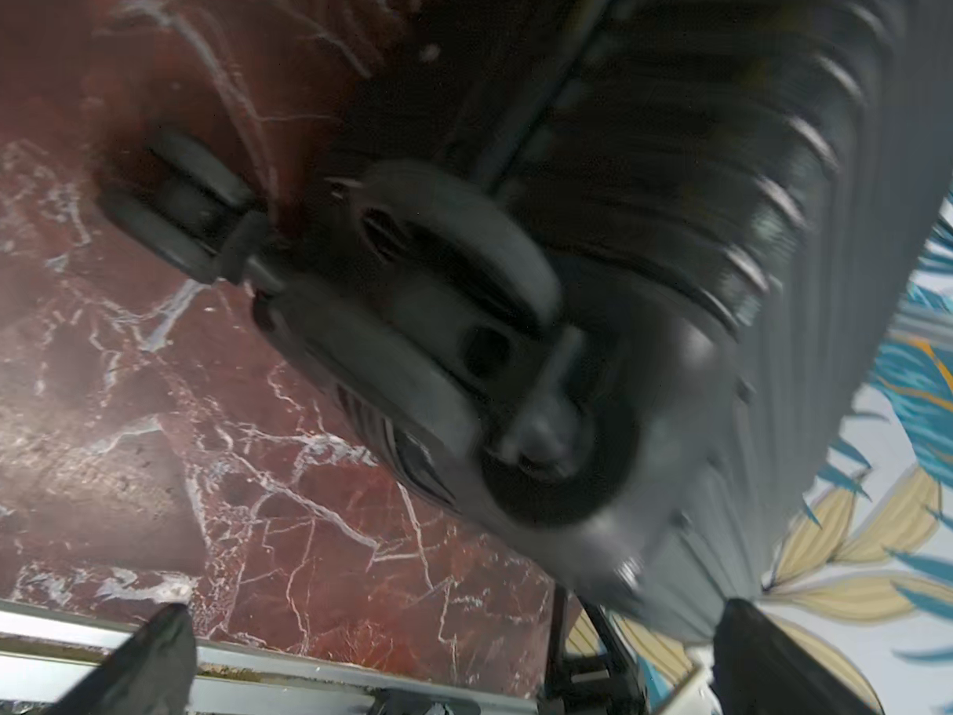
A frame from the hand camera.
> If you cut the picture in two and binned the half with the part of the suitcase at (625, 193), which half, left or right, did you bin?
right
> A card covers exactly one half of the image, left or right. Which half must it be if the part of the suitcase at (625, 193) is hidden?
right
